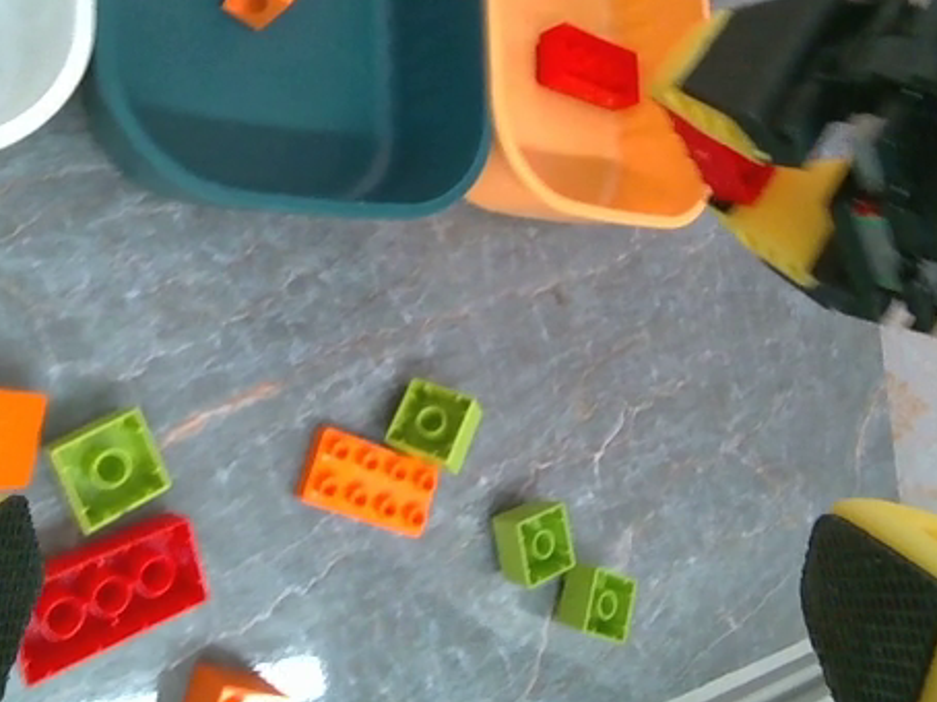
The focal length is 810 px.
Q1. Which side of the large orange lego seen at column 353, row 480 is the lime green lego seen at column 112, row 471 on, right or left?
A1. Left

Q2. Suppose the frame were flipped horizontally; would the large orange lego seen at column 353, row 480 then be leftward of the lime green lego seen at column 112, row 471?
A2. Yes

